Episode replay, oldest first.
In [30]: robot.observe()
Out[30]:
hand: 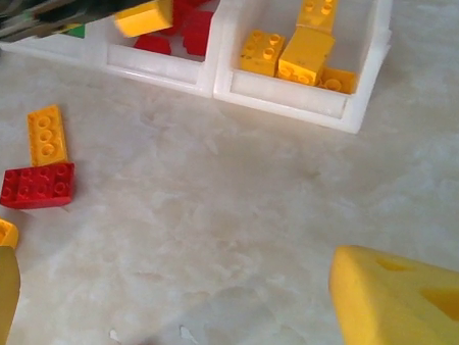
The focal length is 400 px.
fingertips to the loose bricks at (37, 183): 274 mm
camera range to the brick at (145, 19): 223 mm
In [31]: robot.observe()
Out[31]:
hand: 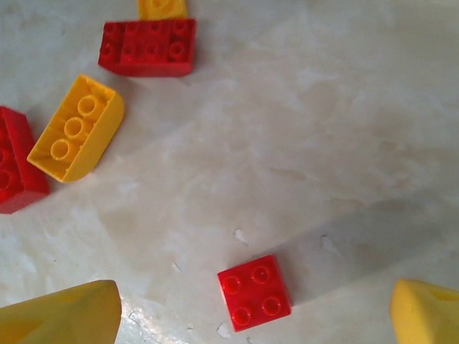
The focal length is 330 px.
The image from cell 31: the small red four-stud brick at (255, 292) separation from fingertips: 82 mm
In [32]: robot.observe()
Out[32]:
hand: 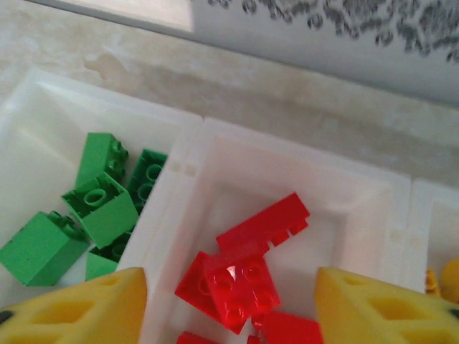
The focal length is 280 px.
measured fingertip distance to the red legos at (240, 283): 72 mm
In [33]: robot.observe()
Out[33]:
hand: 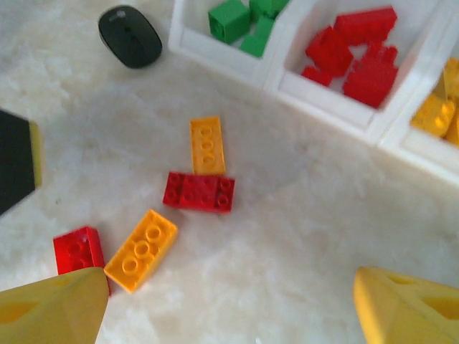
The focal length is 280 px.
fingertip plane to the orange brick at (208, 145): 203 mm
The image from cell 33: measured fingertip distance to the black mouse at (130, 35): 327 mm
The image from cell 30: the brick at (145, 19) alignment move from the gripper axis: left: 15 mm, up: 23 mm
